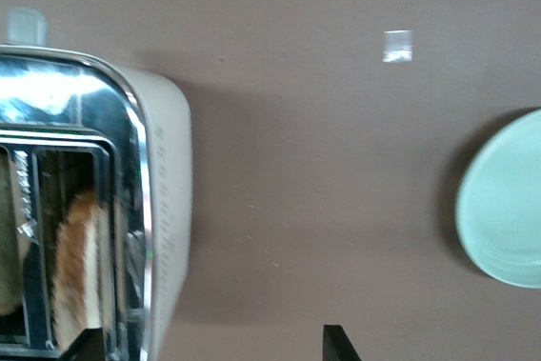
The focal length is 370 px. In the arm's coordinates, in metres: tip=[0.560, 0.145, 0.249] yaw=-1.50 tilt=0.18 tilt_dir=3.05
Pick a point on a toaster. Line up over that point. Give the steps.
Toaster: pixel (78, 122)
Spot straight below the gripper: (236, 191)
Offset right in the image ≈ -0.081 m
Offset up in the image ≈ 0.090 m
Image right, in the arm's axes = (cos(yaw), sin(yaw)) = (cos(-1.50), sin(-1.50)) = (0.071, -0.997)
Image up, in the arm's axes = (-sin(yaw), cos(yaw)) = (0.997, 0.071)
Move = offset right × image right + offset up × image up = -0.081 × (0.071, -0.997) + 0.090 × (0.997, 0.071) = (0.084, 0.087) m
Target = tip + move = (0.560, 0.145) + (0.084, 0.087) = (0.644, 0.232) m
Length of the move = √(0.084² + 0.087²) = 0.121 m
Already lined up (within 0.02 m)? 0.121 ≥ 0.02, so no
